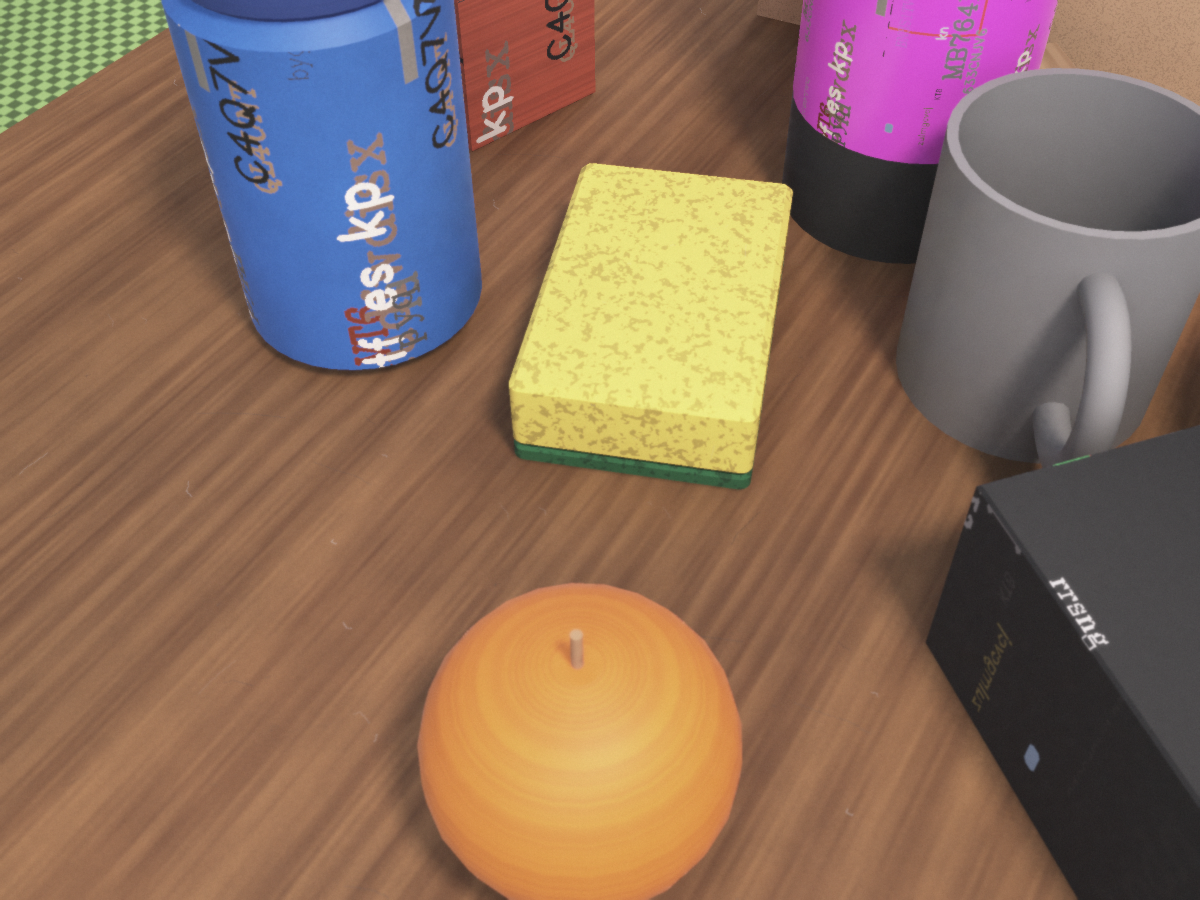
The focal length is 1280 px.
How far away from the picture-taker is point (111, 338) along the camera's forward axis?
40.6 cm

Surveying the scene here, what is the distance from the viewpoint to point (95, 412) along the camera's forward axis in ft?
1.26

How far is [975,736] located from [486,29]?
0.931 ft

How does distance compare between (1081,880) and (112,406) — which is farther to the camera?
(112,406)

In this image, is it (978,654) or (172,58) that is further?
(172,58)

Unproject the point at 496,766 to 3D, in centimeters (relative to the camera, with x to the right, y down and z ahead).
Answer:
(-2.0, 6.0, 24.3)

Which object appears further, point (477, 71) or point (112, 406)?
point (477, 71)

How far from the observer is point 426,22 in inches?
12.67

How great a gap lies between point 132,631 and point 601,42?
0.31 metres

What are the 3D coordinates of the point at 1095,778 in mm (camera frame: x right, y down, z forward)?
(101, 67, 261)

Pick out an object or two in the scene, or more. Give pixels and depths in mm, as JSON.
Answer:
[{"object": "mug", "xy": [1047, 275], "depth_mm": 320}]

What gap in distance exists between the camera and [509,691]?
0.25 m

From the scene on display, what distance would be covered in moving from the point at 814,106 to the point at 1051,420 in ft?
0.42

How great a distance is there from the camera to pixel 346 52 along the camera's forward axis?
1.019 feet

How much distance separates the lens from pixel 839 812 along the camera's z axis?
0.30 metres

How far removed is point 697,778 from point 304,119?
0.619ft

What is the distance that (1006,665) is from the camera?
287 mm

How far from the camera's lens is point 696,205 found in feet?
1.31
